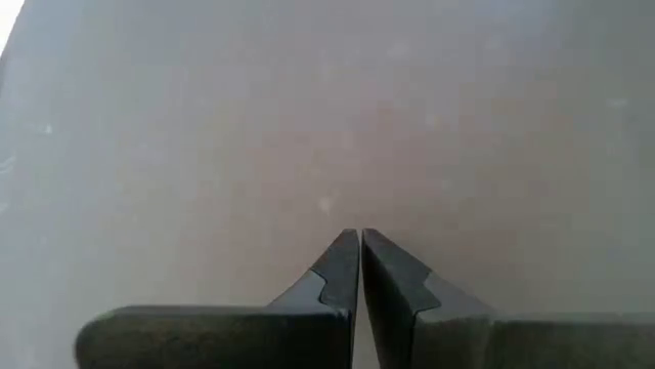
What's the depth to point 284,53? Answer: Estimated at 15.0 cm.
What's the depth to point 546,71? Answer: Estimated at 11.4 cm.
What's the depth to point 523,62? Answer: Estimated at 11.7 cm.
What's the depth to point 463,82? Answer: Estimated at 12.1 cm.
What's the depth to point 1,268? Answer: Estimated at 16.7 cm.
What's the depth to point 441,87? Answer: Estimated at 12.3 cm.
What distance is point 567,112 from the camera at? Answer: Its depth is about 11.0 cm.
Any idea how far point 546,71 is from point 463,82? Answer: Best guess: 2.7 cm.
